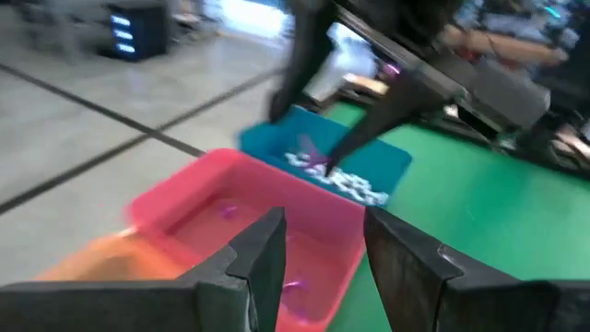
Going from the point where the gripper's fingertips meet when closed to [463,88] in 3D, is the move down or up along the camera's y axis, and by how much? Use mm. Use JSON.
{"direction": "up", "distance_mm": 61}

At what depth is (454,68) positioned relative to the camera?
15.9 centimetres

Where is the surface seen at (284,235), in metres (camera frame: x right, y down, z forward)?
(-0.004, 0.021, 0.094)

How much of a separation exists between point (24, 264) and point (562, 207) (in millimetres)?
1590

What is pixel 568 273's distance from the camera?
35.5 cm

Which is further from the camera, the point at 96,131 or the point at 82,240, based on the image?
the point at 96,131

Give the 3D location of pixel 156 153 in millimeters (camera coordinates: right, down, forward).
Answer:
(-827, -87, 1744)

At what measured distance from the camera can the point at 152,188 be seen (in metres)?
0.277

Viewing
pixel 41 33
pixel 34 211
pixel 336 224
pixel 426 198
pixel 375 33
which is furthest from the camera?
pixel 41 33

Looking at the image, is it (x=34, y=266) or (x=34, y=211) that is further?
(x=34, y=211)

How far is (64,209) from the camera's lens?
4.322 ft

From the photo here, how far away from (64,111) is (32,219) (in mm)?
1058

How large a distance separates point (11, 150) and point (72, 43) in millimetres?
1643

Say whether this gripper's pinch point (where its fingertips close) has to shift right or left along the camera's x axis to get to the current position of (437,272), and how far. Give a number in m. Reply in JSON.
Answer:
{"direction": "right", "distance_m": 0.019}

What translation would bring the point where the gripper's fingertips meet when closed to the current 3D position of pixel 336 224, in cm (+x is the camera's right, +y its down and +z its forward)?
(3.0, 4.0, 20.3)

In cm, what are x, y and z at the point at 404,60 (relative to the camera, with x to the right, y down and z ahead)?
(6.2, -6.2, 17.2)

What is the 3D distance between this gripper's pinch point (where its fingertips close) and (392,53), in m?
0.122

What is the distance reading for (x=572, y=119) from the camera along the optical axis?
0.464 meters

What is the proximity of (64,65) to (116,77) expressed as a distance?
505mm

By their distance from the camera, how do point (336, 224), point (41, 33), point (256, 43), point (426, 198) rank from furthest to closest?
point (256, 43), point (41, 33), point (426, 198), point (336, 224)

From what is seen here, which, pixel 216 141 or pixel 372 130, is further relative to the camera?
pixel 216 141

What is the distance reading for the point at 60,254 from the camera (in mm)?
1147

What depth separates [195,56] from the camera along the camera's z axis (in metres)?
3.284

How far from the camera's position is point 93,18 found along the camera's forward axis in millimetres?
2974

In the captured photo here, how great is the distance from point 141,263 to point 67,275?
51 mm

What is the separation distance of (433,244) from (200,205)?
11.90 inches

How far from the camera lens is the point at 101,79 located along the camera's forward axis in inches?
97.73
